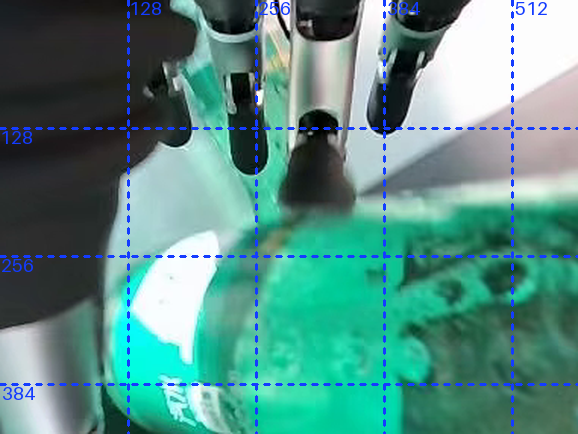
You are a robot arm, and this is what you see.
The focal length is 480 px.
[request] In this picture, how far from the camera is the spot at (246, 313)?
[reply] ~4 inches
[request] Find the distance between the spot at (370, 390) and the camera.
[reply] ~3 inches
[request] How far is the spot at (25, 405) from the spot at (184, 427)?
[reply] ~2 inches
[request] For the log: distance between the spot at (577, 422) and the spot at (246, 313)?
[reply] ~2 inches
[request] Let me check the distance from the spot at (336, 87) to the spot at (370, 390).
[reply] ~4 inches
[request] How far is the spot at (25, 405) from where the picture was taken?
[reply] ~3 inches
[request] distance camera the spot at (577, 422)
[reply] ~3 inches
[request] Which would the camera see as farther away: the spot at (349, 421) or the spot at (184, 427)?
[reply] the spot at (184, 427)
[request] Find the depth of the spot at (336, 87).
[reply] ~6 inches
